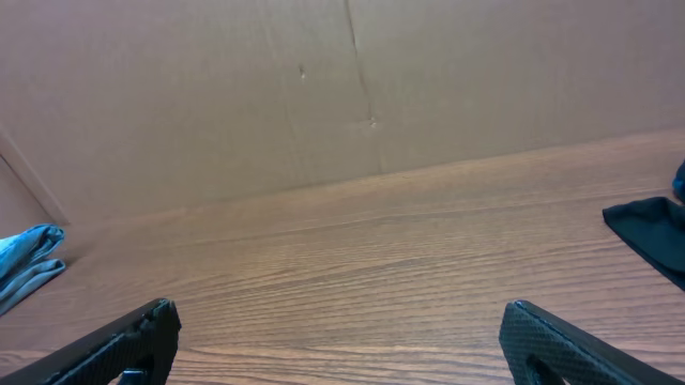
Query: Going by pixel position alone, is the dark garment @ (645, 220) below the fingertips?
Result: No.
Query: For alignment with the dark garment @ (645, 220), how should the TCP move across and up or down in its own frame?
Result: Aligning the claw with the dark garment @ (645, 220) in the end effector's frame takes 30.8 cm to the right and 10.0 cm down.
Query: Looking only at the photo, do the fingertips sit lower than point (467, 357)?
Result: No.
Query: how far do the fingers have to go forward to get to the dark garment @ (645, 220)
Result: In the pointing direction, the distance still to close between the jaws and the dark garment @ (645, 220) is 23.4 cm.
